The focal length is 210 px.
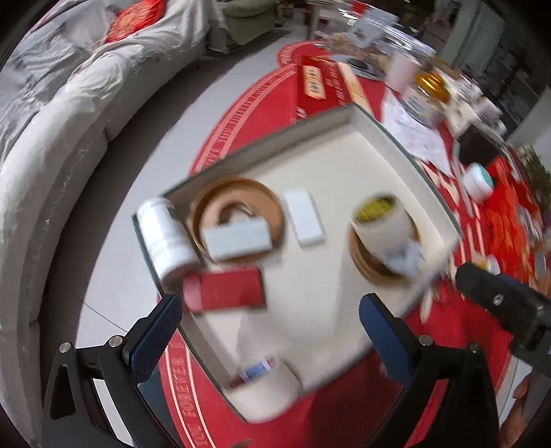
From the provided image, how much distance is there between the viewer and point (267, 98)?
0.291 metres

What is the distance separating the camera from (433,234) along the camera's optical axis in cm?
20.1

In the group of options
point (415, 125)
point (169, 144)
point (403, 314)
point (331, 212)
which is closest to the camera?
point (403, 314)

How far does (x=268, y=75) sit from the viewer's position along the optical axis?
1.063 ft

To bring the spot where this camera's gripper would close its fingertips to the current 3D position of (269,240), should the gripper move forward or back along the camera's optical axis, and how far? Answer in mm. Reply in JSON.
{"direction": "forward", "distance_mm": 34}

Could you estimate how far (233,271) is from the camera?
0.174 metres

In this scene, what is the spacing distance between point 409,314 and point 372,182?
15.4 centimetres

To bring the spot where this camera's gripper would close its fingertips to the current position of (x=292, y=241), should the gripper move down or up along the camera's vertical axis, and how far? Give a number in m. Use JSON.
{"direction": "up", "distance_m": 0.030}

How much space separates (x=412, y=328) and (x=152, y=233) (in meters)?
0.275

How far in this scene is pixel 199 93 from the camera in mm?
947

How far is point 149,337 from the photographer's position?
0.228ft

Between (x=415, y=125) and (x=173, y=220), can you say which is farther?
(x=415, y=125)

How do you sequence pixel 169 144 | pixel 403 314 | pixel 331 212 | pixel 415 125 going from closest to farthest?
pixel 403 314
pixel 331 212
pixel 415 125
pixel 169 144

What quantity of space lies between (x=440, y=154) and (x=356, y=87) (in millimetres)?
202

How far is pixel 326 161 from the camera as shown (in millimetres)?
223

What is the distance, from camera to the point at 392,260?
159mm

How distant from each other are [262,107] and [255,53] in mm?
1555

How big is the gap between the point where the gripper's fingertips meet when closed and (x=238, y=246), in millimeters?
49

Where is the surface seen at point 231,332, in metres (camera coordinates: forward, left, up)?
(0.167, 0.034, -0.084)

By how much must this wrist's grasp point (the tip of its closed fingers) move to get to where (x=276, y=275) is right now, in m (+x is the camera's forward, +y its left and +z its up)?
(0.052, -0.005, 0.000)

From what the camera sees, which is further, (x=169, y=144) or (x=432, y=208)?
(x=169, y=144)

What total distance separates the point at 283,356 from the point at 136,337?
0.436ft

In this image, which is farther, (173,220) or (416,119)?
(416,119)

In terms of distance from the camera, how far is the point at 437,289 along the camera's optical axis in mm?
192

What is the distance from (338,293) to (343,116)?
0.685 ft

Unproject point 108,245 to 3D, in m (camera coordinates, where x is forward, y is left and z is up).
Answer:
(0.626, 0.608, -0.039)

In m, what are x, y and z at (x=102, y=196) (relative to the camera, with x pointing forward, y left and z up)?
(0.689, 0.723, 0.166)
